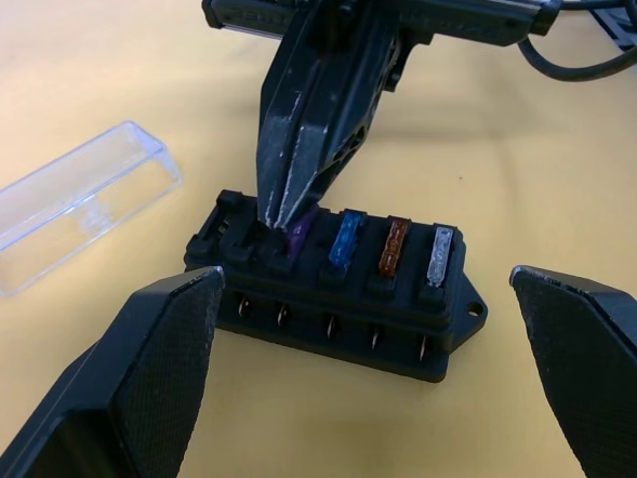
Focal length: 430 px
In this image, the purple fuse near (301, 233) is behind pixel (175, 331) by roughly 7.2 centimeters.
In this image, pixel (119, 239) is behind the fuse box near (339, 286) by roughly 5.1 centimeters.
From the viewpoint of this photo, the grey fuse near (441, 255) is 13.7 centimeters away.
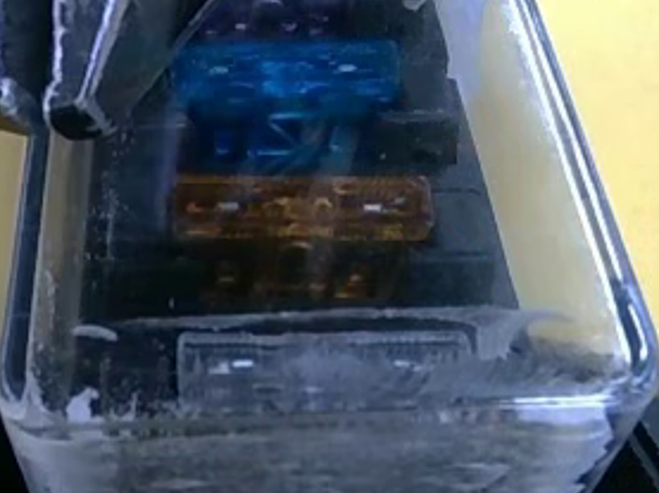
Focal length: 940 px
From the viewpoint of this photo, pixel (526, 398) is 6.4 centimeters away.
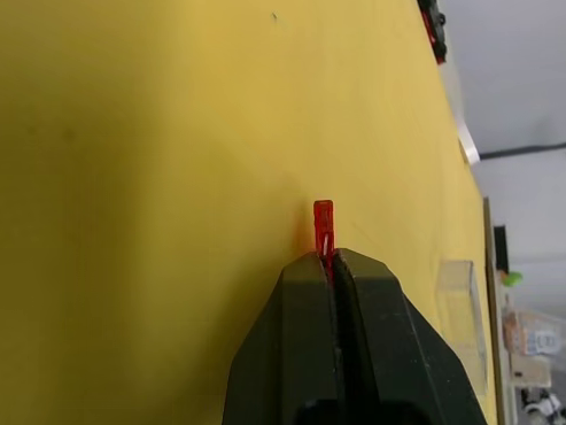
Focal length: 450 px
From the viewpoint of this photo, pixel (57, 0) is 6.4 centimeters away.
